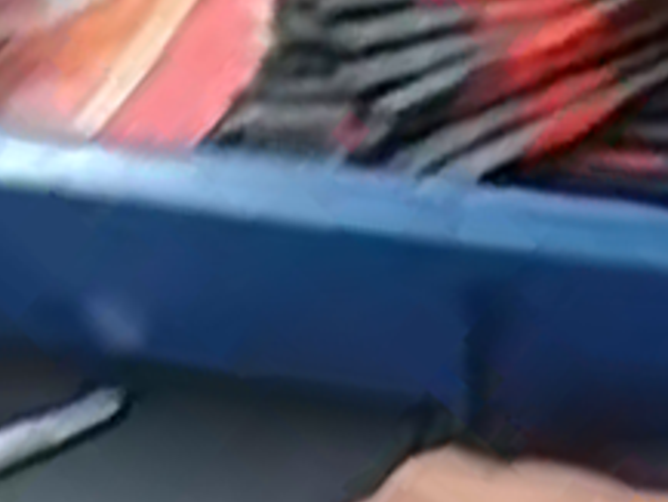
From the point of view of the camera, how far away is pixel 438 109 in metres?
0.472

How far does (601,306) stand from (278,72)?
0.085 metres

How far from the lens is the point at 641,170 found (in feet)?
1.610

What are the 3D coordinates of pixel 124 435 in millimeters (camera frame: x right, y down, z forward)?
(-46, 40, 503)

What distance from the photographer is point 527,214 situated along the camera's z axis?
1.439 ft

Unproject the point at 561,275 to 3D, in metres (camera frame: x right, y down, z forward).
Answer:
(0.044, 0.005, 0.442)

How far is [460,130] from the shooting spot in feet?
1.547

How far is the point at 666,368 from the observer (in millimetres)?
460

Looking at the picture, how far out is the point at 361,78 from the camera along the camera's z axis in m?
0.476

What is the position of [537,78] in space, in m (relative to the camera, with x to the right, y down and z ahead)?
(0.043, -0.036, 0.485)

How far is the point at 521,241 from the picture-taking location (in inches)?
17.19

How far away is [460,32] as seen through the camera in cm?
48.4

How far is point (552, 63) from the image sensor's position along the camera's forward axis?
48.8 cm

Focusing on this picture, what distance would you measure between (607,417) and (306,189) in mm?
82
